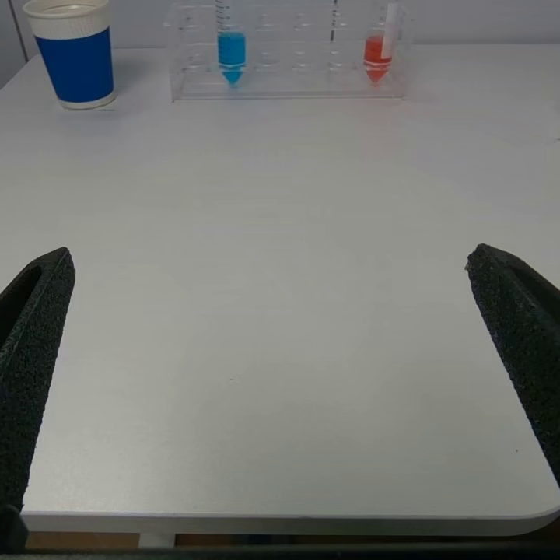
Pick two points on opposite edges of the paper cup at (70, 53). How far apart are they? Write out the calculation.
True size ≈ 6.3 cm
Opposite edges: (42, 55), (110, 51)
Apparent size = sqrt((110 - 42)^2 + (55 - 51)^2) = 68 px
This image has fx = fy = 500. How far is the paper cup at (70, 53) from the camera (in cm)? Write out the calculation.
Depth = focal length * true size / apparent size = 500 * 6.3 / 68 = 46.3 cm
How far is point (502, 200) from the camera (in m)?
0.366
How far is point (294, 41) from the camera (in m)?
0.637
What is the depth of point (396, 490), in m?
0.209
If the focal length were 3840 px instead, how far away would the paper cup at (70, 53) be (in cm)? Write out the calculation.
Depth = focal length * true size / apparent size = 3840 * 6.3 / 68 = 355.8 cm
